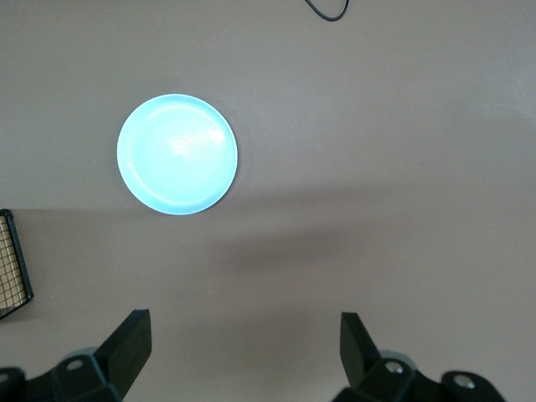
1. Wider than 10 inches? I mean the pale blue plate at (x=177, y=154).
Nope.
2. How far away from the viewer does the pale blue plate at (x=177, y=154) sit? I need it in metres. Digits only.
0.51
